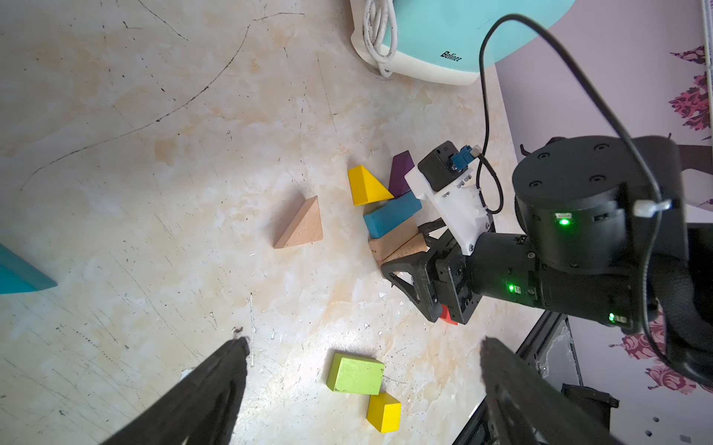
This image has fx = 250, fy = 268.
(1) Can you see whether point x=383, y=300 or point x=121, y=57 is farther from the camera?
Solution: point x=383, y=300
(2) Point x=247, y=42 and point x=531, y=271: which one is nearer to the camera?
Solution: point x=531, y=271
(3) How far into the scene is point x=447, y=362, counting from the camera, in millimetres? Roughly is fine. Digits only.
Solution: 365
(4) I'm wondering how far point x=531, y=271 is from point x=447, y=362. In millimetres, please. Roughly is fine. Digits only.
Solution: 232
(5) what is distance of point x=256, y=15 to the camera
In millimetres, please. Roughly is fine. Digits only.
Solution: 255
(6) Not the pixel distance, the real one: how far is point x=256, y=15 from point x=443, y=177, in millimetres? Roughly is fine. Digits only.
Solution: 245
